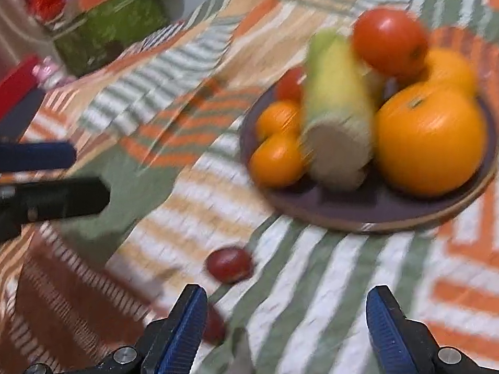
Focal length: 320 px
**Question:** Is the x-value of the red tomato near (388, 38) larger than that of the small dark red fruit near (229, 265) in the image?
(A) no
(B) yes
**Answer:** (B)

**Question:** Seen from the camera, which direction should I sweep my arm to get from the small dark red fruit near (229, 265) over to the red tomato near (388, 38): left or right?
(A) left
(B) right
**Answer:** (B)

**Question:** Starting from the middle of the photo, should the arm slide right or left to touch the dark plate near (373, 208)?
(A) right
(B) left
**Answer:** (A)

